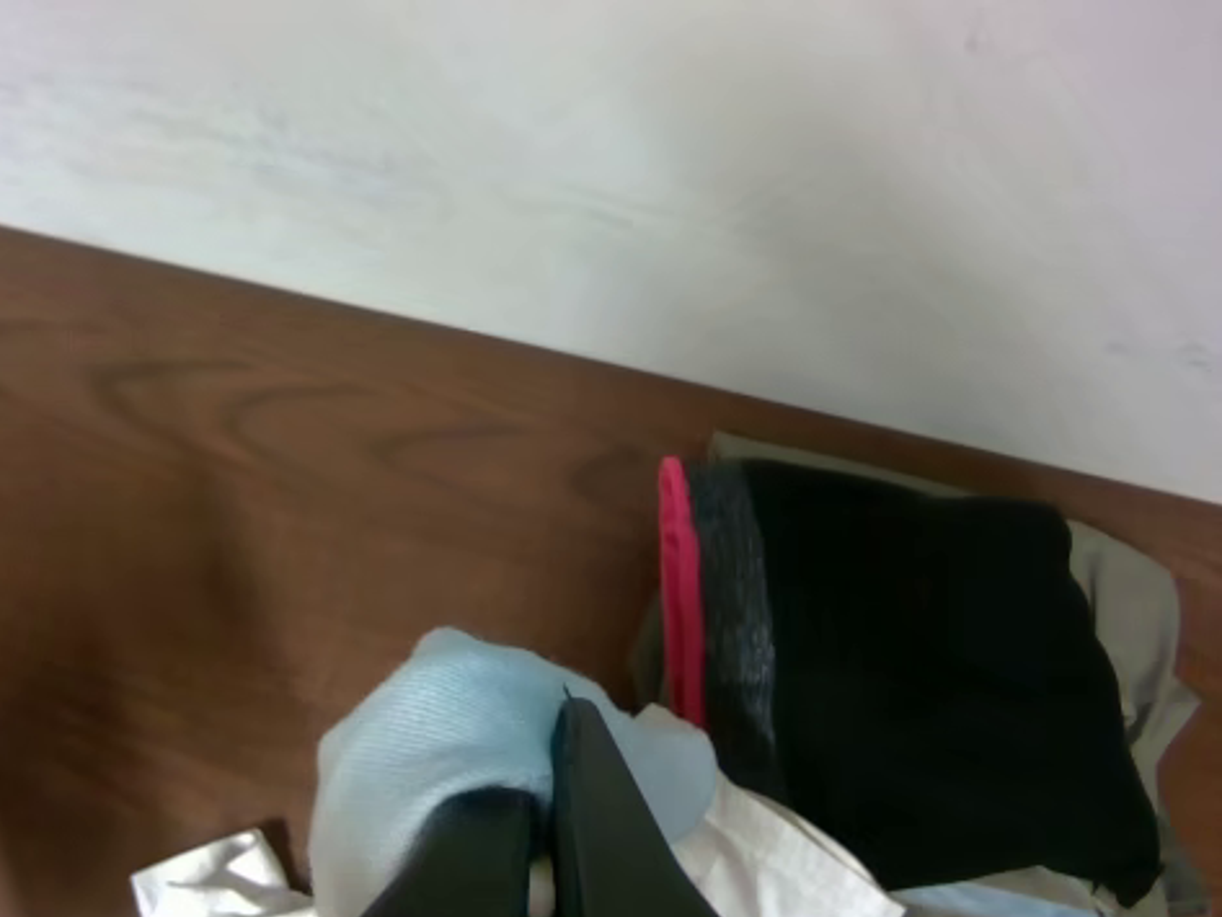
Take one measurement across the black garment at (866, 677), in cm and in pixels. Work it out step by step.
Actual size ≈ 22.1 cm
Opposite edges: (707, 665), (1117, 696)
Size in the image = sqrt((1117 - 707)^2 + (696 - 665)^2) = 411 px
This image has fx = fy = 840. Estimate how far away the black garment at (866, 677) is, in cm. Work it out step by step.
Distance = focal length * actual size / size in the image = 840 * 22.1 / 411 = 45.2 cm
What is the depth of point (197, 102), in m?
0.47
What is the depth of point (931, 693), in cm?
43.6
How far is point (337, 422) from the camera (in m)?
0.57
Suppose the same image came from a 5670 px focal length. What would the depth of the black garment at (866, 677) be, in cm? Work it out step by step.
Distance = focal length * actual size / size in the image = 5670 * 22.1 / 411 = 304.9 cm
